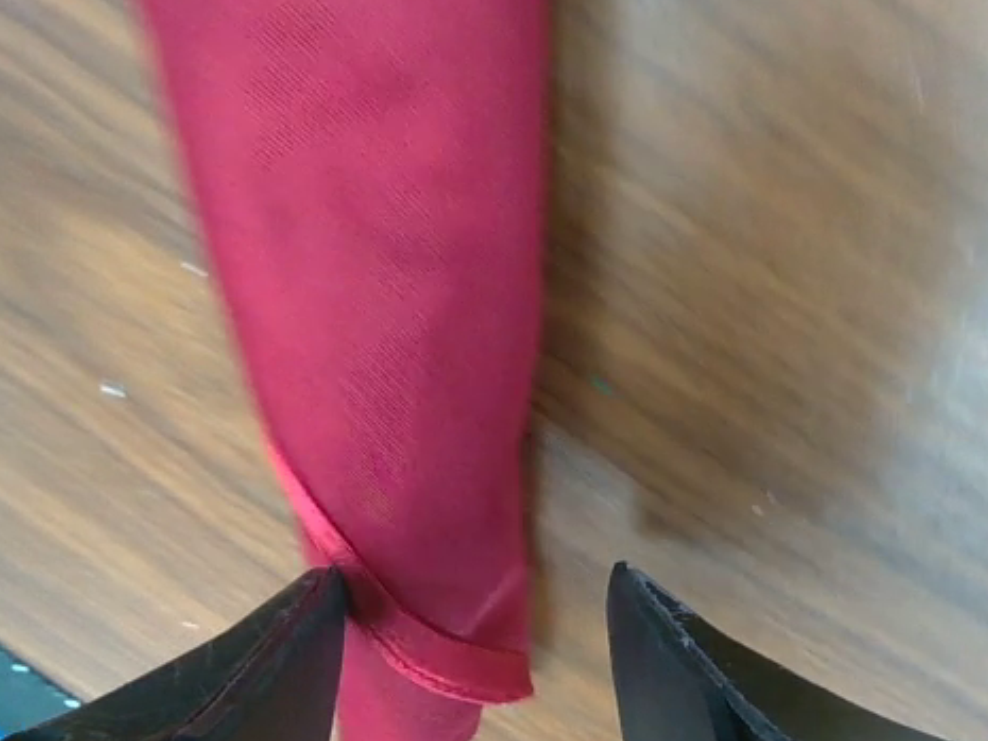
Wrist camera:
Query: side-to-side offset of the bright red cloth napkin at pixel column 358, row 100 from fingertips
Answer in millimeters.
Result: Estimate: 15 mm left.
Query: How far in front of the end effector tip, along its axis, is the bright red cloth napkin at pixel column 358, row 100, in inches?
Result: Approximately 1.0 in.
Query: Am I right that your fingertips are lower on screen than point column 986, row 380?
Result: Yes.
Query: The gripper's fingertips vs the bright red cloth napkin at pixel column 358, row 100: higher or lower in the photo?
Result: In the photo, the gripper's fingertips appear lower than the bright red cloth napkin at pixel column 358, row 100.
